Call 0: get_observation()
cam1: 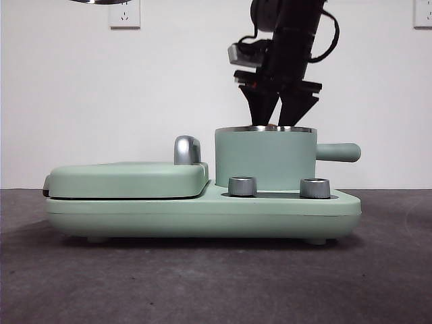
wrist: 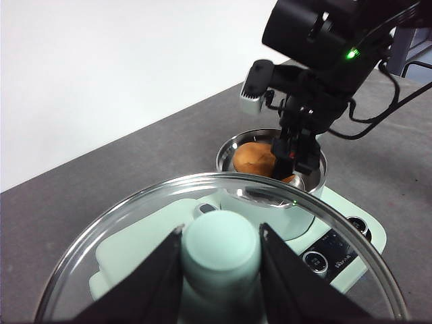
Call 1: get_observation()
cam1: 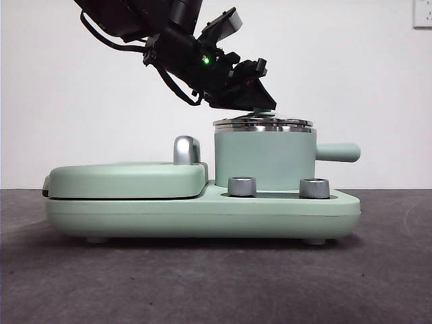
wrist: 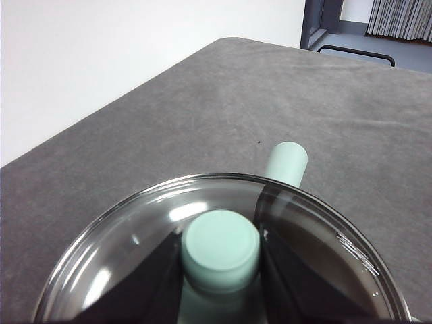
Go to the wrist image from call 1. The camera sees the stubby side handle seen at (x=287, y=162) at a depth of 24.8 centimeters.
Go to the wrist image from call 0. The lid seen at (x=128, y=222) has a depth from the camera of 16.9 centimeters.
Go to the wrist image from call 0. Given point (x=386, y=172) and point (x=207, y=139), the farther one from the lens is point (x=207, y=139).
